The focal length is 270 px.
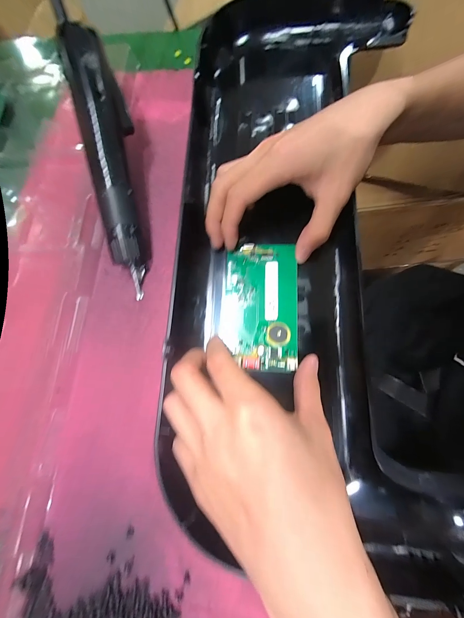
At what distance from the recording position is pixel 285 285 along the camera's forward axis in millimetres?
227

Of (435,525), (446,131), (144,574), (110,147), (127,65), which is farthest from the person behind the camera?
(127,65)

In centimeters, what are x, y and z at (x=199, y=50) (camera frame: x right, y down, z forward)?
(-3.1, -24.9, 25.7)

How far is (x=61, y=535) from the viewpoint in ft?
0.666

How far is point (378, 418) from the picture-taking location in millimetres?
342

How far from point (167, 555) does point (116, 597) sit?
0.043 meters

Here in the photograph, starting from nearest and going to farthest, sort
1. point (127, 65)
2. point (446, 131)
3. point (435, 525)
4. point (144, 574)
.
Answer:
point (435, 525) → point (144, 574) → point (446, 131) → point (127, 65)

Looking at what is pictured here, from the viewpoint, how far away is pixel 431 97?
0.706 feet

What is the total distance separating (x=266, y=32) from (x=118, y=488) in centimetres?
46.6

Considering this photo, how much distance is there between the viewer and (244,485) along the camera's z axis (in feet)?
0.436

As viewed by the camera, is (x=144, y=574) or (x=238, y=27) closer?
(x=144, y=574)

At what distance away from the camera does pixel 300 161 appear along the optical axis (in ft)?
0.619

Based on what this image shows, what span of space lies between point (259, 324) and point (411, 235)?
552 millimetres

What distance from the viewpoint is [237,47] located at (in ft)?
0.967

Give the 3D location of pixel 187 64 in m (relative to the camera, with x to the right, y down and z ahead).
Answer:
(-0.056, -0.310, 0.338)

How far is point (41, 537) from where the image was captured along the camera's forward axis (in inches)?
7.96

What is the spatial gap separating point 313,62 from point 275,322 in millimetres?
316

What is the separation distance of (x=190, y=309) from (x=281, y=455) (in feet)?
0.603

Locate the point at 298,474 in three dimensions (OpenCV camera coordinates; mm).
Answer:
(32, 80, 129)

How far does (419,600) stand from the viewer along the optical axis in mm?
138

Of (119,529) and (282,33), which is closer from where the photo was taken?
(119,529)

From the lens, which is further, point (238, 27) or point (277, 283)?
point (238, 27)

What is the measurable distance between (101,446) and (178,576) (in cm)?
10.6
